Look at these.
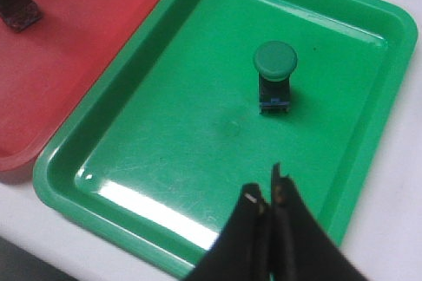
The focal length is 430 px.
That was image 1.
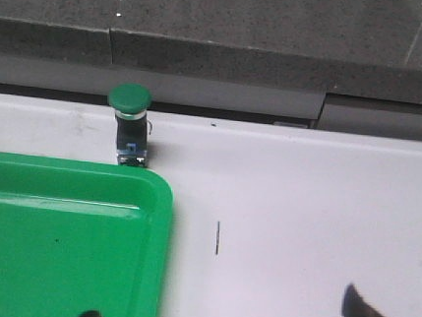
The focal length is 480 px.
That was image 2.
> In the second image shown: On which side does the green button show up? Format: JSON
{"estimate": "left"}
